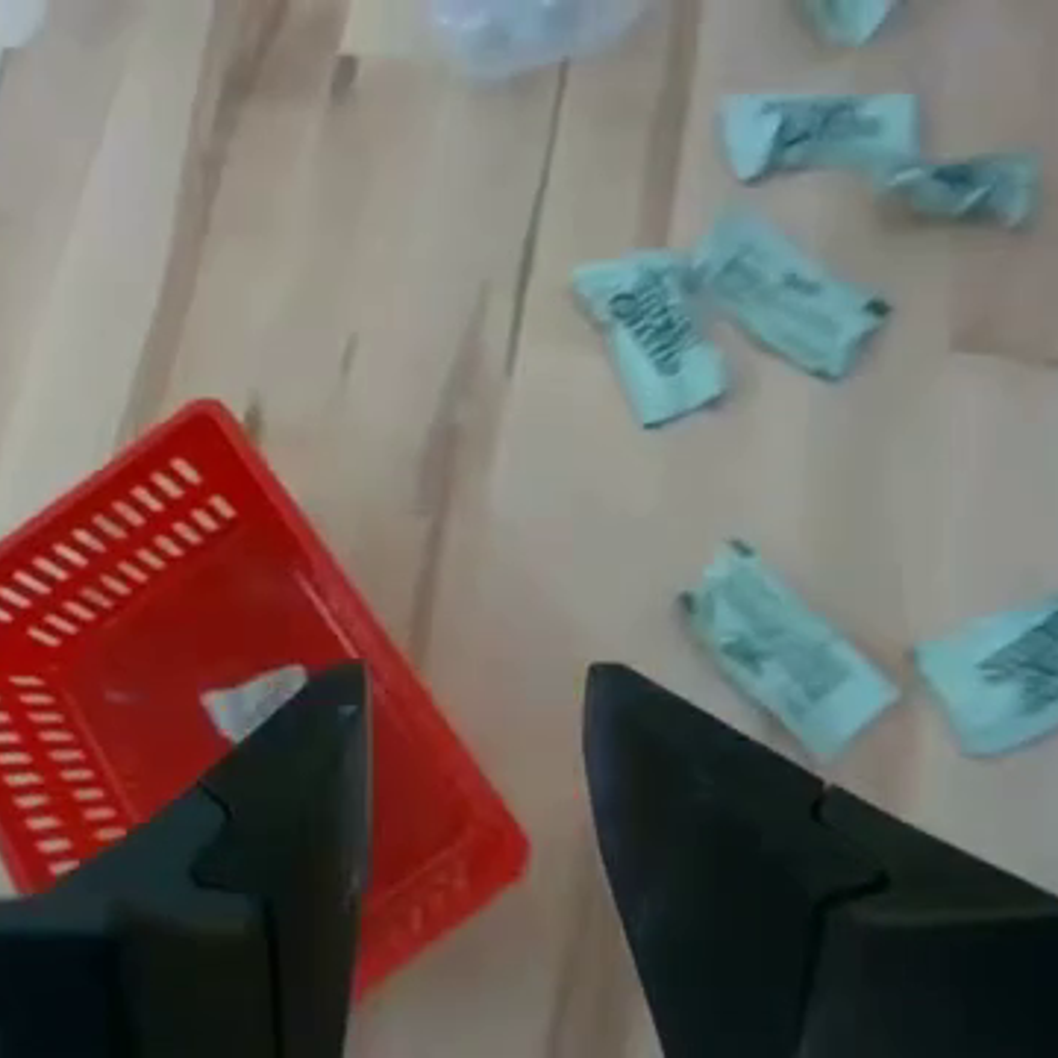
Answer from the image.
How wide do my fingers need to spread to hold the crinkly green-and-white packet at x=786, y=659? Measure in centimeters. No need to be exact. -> To grasp the crinkly green-and-white packet at x=786, y=659, the gripper must open about 3 cm.
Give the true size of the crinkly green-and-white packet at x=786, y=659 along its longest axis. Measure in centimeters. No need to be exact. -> Taking its longest dimension, the crinkly green-and-white packet at x=786, y=659 measures about 6 cm.
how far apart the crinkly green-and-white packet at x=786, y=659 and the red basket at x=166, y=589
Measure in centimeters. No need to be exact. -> The straight-line distance between the crinkly green-and-white packet at x=786, y=659 and the red basket at x=166, y=589 is 19 cm.
